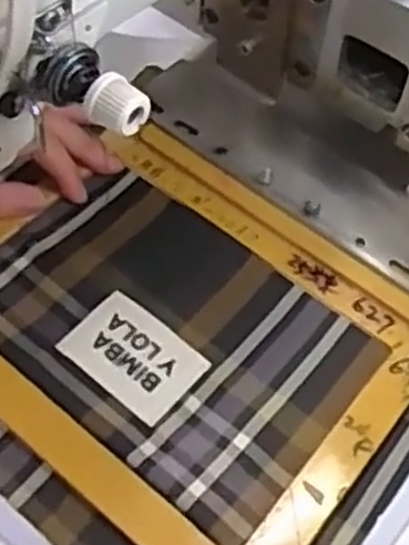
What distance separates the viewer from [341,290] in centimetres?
41.3

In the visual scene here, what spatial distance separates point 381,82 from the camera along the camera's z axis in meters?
0.45

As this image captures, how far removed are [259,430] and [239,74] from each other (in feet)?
0.67

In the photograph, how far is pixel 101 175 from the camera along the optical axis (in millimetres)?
447

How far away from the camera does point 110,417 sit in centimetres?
37.4

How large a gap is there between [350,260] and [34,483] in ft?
0.59

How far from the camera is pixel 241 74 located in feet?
1.54

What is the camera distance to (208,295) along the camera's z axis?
410mm

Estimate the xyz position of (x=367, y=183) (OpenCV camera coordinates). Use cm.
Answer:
(9.0, -4.9, 45.5)

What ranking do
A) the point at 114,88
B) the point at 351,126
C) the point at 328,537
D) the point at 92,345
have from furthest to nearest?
the point at 351,126 > the point at 92,345 > the point at 328,537 > the point at 114,88

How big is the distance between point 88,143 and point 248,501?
7.70 inches

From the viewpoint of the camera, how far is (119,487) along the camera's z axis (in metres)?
0.36

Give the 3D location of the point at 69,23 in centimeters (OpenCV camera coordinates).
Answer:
(-4.8, -8.8, 28.9)

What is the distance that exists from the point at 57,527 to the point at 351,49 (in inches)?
10.49

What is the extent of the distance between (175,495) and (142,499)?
0.01m

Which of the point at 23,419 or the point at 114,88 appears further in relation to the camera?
the point at 23,419

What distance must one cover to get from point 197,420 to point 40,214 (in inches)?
5.23

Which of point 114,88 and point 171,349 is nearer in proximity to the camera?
point 114,88

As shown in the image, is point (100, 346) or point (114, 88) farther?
point (100, 346)

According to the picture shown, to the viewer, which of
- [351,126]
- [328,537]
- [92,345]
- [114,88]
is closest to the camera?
[114,88]

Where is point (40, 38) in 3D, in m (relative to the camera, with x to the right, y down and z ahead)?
(-0.056, -0.079, 0.277)

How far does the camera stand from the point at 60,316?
0.40 m

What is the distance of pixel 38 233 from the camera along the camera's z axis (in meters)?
0.43
